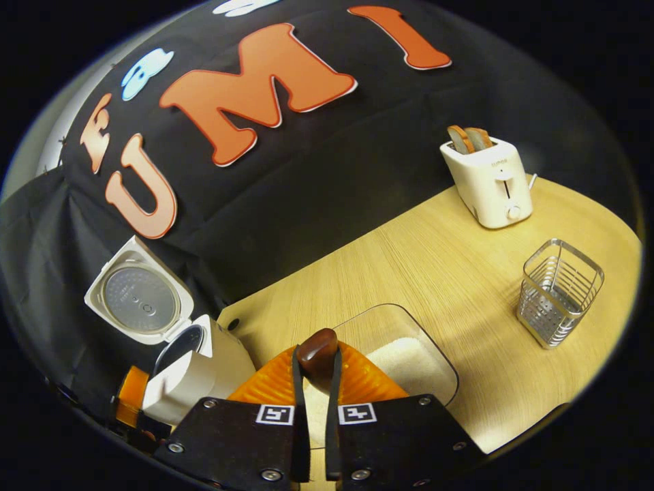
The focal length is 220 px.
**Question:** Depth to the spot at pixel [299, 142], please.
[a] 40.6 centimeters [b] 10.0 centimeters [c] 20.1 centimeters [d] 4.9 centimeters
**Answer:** a

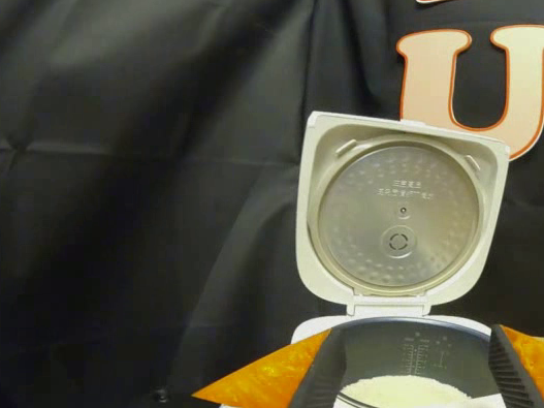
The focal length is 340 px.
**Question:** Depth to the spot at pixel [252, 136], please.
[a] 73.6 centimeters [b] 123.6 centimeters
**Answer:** a

